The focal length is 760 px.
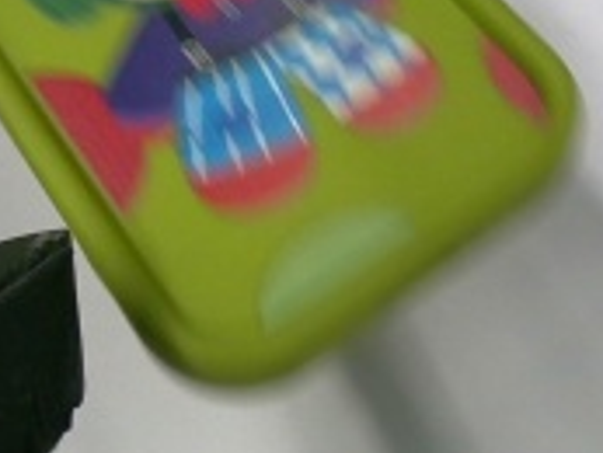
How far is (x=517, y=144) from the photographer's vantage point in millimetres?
109

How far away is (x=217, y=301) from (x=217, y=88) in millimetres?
33

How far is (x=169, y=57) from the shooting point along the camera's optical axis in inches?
4.63

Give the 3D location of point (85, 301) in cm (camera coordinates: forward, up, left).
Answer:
(19.8, -1.9, 5.4)

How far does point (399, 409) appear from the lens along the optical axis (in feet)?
0.574

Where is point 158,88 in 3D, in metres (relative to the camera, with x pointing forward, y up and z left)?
(0.116, 0.021, 0.021)

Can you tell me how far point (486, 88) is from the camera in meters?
0.113

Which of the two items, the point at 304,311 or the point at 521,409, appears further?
the point at 521,409

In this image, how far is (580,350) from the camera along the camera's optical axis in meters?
0.174

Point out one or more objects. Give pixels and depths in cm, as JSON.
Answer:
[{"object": "case", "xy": [210, 78], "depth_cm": 11.6}]

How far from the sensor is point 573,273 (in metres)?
0.182

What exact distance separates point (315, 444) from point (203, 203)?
86mm

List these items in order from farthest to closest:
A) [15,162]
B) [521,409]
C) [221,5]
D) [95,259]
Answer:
[15,162], [521,409], [221,5], [95,259]

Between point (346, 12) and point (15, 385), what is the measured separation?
0.243 ft

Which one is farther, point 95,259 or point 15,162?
point 15,162

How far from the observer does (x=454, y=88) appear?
113 mm

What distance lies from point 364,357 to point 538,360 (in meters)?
0.041

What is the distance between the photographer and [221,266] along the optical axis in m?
0.105
